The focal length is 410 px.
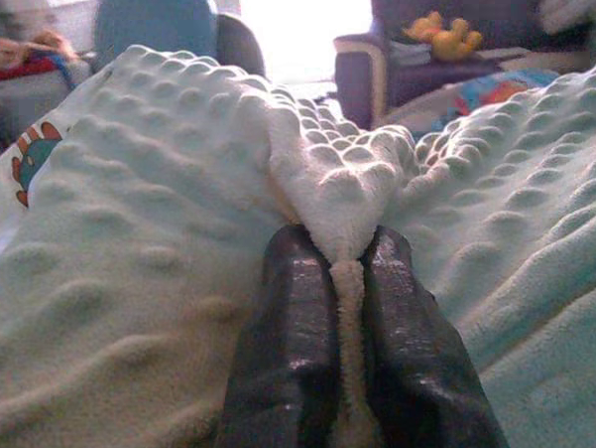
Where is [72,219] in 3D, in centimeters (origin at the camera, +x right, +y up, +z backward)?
(-5.1, 0.1, -9.3)

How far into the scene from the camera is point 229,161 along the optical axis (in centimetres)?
12.1

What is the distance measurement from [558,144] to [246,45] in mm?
773

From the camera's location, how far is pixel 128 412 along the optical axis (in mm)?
66

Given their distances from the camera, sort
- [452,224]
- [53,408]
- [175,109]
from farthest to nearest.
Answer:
[175,109], [452,224], [53,408]

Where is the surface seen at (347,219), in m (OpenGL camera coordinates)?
(0.011, 0.001, -0.085)

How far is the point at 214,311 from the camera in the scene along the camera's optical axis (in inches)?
3.32

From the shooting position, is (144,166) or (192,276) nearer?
(192,276)

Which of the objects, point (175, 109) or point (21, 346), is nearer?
point (21, 346)

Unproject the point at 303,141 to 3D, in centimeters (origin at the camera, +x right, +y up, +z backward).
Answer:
(0.2, 2.4, -11.9)

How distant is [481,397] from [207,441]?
0.142ft

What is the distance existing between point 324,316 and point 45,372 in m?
0.049

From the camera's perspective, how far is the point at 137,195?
0.108 m

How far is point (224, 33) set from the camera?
0.822 metres

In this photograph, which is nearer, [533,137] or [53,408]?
[53,408]

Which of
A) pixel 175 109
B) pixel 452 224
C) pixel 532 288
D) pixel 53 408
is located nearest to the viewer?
pixel 53 408

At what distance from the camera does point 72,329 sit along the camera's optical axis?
74mm

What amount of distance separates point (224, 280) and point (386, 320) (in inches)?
1.68

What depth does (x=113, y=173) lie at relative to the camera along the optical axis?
11.3 centimetres

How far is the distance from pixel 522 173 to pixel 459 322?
0.080 metres

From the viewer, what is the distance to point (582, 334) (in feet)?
0.254

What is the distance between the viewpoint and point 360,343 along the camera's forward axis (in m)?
0.067

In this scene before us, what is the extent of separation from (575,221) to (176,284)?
0.317ft
